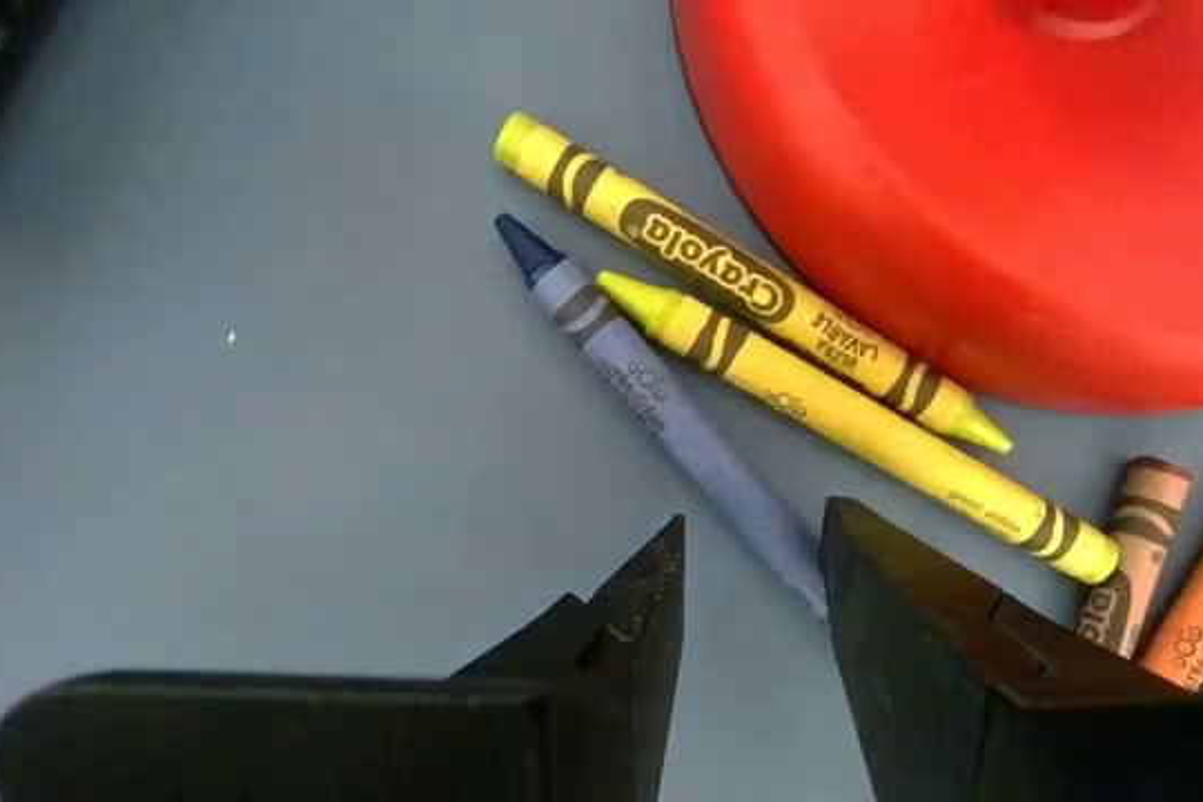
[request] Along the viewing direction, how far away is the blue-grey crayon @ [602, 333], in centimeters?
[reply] approximately 10.7 centimeters
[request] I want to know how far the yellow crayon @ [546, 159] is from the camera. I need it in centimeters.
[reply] approximately 10.5 centimeters
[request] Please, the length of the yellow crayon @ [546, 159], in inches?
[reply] approximately 3.5 inches
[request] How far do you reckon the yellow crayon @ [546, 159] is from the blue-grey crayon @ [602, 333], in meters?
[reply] approximately 0.027 meters
